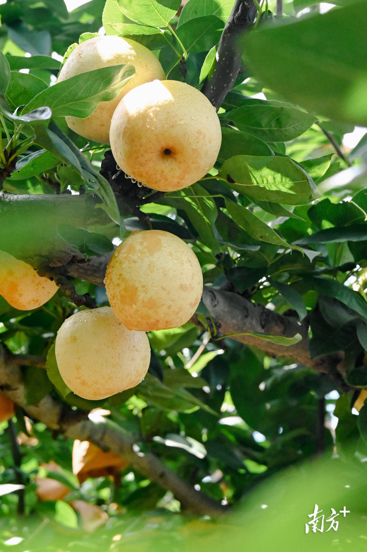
How wide does the pear at (165, 135) measure (centimetres)? A rough figure will do. Answer in JSON. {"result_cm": 8}
how long is the green leaf at (92, 179)
Use centimetres. A rough figure will do. Answer in JSON. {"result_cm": 9}
What distance separates the green leaf at (92, 179) from the pear at (165, 135) (centimetres)? A rough figure will do. Answer in JSON. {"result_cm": 6}
